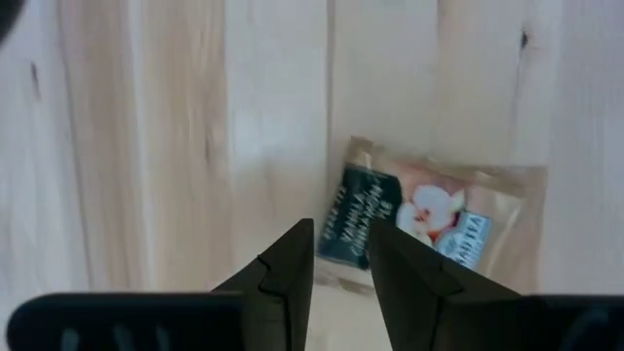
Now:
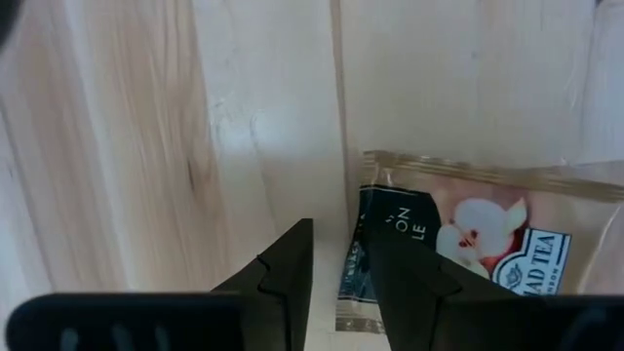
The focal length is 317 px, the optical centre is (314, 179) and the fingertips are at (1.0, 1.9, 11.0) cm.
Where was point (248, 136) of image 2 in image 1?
[256, 127]
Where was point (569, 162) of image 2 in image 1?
[500, 163]
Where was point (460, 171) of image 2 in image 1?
[421, 162]
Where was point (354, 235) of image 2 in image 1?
[333, 204]
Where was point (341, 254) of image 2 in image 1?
[321, 218]
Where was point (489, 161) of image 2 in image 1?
[442, 157]
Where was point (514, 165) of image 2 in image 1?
[460, 161]
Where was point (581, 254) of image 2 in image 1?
[496, 234]
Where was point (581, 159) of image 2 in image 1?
[509, 161]
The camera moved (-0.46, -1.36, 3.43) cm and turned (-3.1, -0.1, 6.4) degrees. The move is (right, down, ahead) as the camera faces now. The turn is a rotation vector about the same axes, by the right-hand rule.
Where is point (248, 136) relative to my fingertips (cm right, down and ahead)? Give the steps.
In image 1: (256, 127)
Lens distortion: small
Corrected for the turn = (256, 127) rotated by (3.1, 0.1, -6.4) degrees = (250, 116)
Parallax in y = 116 − 136 = -20 px
Pixels from centre = 116 − 179 = -63 px
Depth = (focal length × move down − pixels from centre × move ahead) ÷ parallax = (317 × (-1.36) − (-63) × 3.43) ÷ (-20) = (-431.12 − (-216.09)) ÷ (-20) = -215.03 ÷ (-20) = 10.8 cm
Right of the camera = (x − centre x) × depth ÷ focal length = (248 − 314) × 10.8 ÷ 317 = -2.2 cm
Down from the camera = (y − centre y) × depth ÷ focal length = (136 − 179) × 10.8 ÷ 317 = -1.5 cm
From the fingertips = (right, down, depth) − fingertips = (-2.2, -1.5, 10.8) − (1.0, 1.9, 11.0) = (-3.2, -3.4, -0.2) cm
If I closed now, would that point be between the fingertips? no
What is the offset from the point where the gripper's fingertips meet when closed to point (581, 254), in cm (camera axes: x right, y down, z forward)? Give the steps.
In image 1: (496, 234)
Lens distortion: small
Corrected for the turn = (496, 234) rotated by (3.1, 0.1, -6.4) degrees = (500, 196)
Parallax in x = 500 − 581 = -81 px
Pixels from centre = 500 − 314 = 186 px
Depth = (focal length × move right − pixels from centre × move ahead) ÷ parallax = (317 × (-0.46) − 186 × 3.43) ÷ (-81) = (-145.82 − 637.98) ÷ (-81) = -783.8 ÷ (-81) = 9.7 cm
Right of the camera = (x − centre x) × depth ÷ focal length = (581 − 314) × 9.7 ÷ 317 = 8.2 cm
Down from the camera = (y − centre y) × depth ÷ focal length = (254 − 179) × 9.7 ÷ 317 = 2.3 cm
From the fingertips = (right, down, depth) − fingertips = (8.2, 2.3, 9.7) − (1.0, 1.9, 11.0) = (7.2, 0.4, -1.3) cm
If I closed now, would that point be between the fingertips? no
